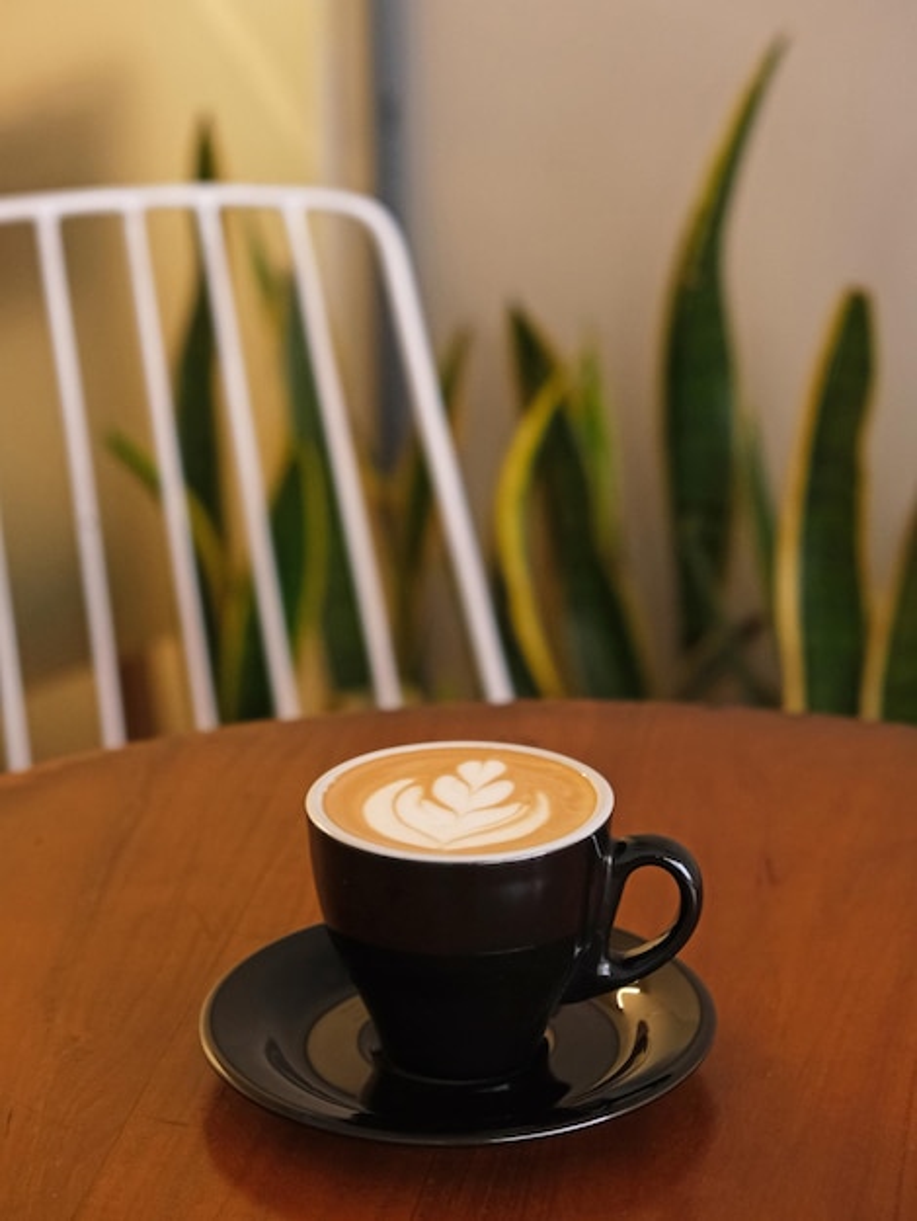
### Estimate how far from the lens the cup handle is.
about 82.1 centimeters

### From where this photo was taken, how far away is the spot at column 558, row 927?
about 79.0 centimeters

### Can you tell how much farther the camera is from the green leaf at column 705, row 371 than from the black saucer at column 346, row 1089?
about 105.8 centimeters

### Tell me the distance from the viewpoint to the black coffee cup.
about 77.6 centimeters

